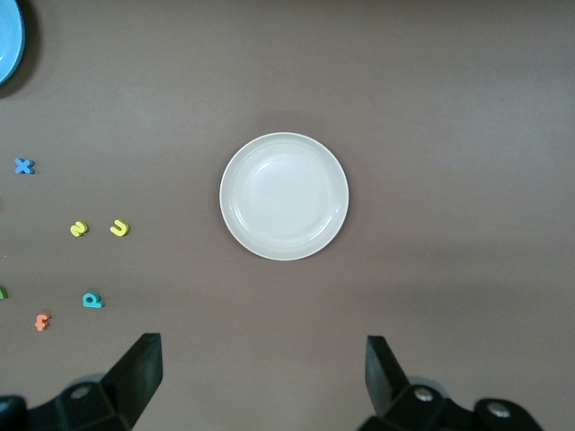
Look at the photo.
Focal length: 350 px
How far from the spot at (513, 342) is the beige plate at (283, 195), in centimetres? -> around 45.8 cm
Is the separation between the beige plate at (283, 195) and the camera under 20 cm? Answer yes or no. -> no
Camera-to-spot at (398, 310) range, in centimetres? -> around 57.9 cm
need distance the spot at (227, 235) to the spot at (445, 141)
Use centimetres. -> around 37.6 cm
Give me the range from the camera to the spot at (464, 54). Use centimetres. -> around 51.9 cm
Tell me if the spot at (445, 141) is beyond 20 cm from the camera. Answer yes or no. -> yes
